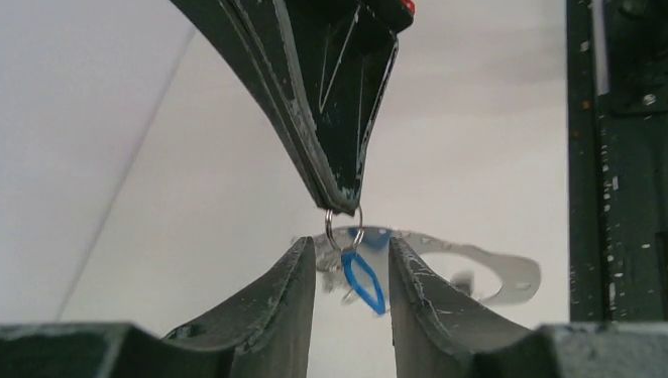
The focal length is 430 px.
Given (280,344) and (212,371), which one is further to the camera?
(280,344)

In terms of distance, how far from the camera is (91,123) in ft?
2.407

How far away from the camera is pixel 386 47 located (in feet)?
0.589

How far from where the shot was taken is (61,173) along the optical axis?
0.689 m

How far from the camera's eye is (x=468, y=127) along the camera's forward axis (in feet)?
1.765

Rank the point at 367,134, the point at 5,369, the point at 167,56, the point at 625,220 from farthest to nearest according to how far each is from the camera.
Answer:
the point at 167,56
the point at 625,220
the point at 367,134
the point at 5,369

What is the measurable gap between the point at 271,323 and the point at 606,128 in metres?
0.499

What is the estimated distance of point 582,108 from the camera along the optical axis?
49.4 centimetres

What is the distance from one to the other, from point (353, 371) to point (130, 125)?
0.604 m

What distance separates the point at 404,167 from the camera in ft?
1.800

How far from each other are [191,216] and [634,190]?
1.876ft

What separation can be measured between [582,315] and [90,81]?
0.781 m

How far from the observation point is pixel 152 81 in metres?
0.847

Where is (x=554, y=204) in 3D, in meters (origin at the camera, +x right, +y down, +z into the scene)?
(0.236, 0.016, 0.451)

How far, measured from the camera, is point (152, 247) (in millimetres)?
664

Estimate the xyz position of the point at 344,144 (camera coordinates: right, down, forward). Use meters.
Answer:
(0.004, -0.016, 0.158)

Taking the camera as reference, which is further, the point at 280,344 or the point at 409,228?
the point at 409,228

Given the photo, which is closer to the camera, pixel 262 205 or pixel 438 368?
pixel 438 368

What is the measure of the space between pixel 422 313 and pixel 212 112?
2.405 feet

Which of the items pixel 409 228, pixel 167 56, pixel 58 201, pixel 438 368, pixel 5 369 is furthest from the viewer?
pixel 167 56

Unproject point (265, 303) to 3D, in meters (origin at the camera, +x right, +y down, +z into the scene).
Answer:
(-0.014, 0.023, 0.088)

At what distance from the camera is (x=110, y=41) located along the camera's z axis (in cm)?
76.7

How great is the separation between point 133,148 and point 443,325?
2.725 ft
